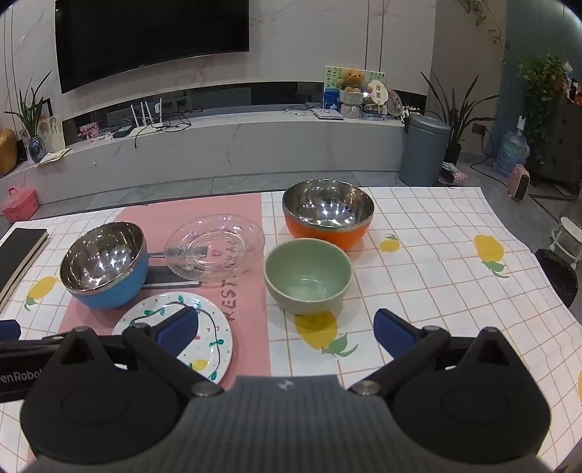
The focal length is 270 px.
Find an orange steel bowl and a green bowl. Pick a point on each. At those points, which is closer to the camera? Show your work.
Orange steel bowl: at (328, 215), depth ≈ 40.2 cm
Green bowl: at (307, 276), depth ≈ 34.0 cm
Compare the depths: 34.0 < 40.2
Closer: green bowl
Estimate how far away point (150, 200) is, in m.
1.317
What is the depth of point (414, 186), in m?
1.456
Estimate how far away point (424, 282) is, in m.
0.349
